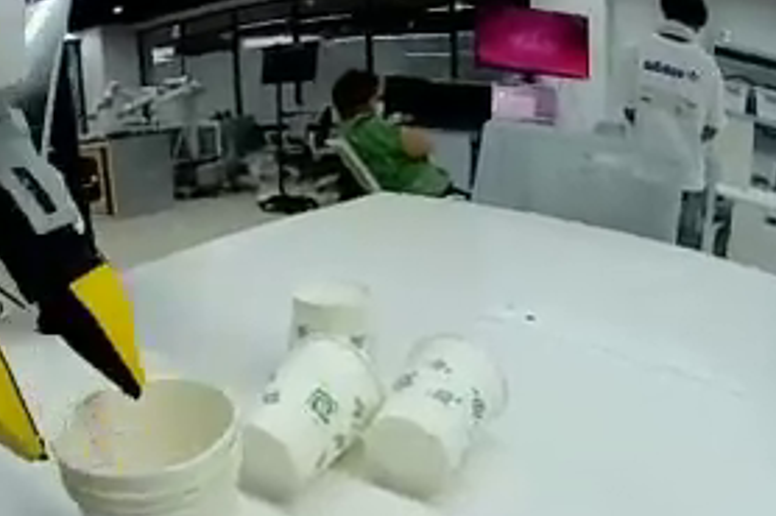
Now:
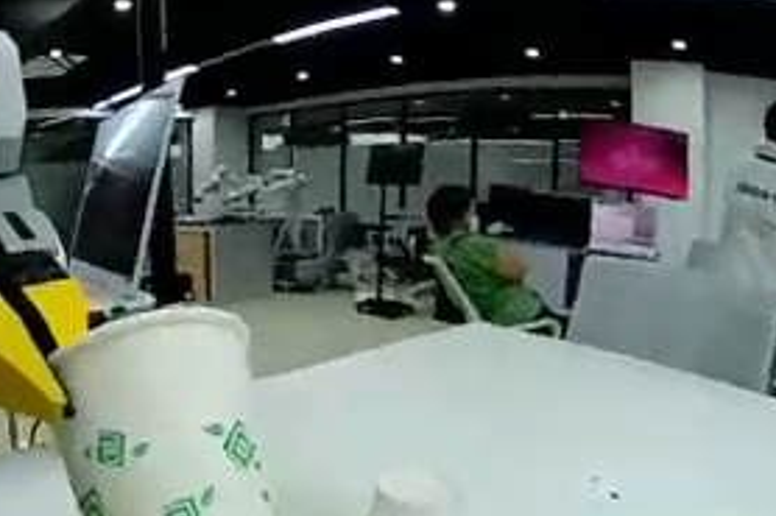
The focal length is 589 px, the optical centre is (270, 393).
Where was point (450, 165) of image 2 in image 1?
[346, 61]
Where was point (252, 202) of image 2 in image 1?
[147, 113]
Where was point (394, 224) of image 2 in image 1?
[293, 122]
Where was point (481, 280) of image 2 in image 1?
[386, 159]
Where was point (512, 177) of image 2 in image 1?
[409, 69]
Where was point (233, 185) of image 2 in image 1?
[126, 98]
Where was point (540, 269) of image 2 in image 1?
[443, 150]
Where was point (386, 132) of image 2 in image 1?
[278, 34]
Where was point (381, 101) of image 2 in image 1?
[270, 4]
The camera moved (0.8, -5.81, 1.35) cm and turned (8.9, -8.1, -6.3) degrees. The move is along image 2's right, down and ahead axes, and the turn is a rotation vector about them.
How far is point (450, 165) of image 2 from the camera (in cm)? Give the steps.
In image 1: (346, 61)
Lens distortion: too large to triangulate
Estimated depth ≈ 522.0 cm
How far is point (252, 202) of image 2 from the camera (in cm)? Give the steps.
In image 1: (147, 113)
Lens distortion: too large to triangulate
Estimated depth ≈ 532.7 cm
